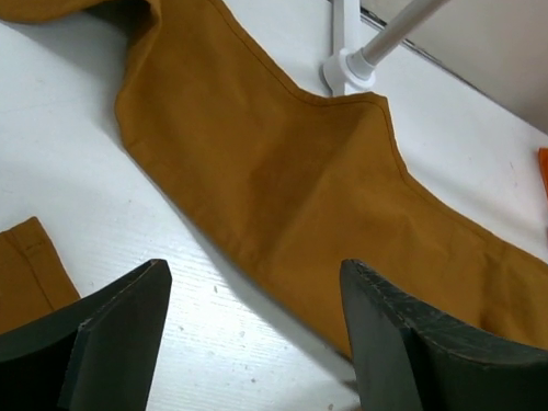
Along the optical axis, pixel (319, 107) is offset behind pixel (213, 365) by 152mm.
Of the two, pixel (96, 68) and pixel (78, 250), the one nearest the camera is pixel (78, 250).
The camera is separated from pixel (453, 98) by 633mm.
